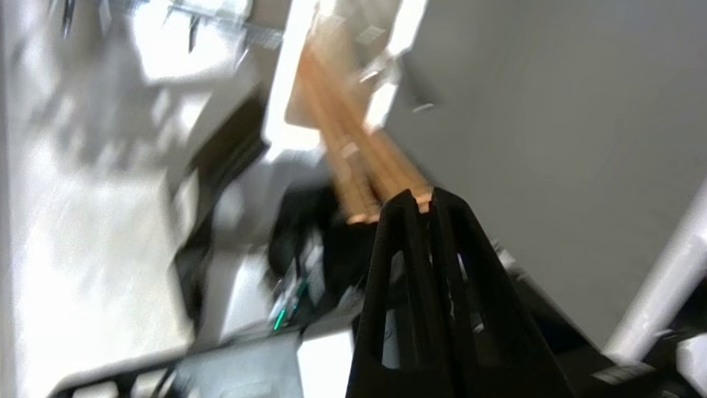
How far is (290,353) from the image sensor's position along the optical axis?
49.6 cm

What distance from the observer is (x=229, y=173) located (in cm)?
72.1

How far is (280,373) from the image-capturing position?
0.50 m

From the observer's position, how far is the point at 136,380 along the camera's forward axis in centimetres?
46.2

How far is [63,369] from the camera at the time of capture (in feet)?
3.54

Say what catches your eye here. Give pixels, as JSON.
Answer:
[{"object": "chopsticks", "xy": [354, 156]}]

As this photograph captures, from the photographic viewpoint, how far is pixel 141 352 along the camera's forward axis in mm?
1143
